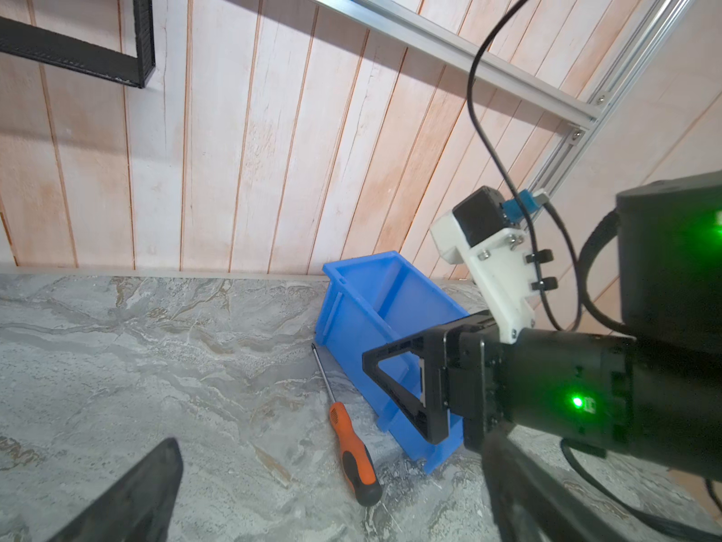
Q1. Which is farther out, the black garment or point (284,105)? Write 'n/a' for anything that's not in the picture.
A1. n/a

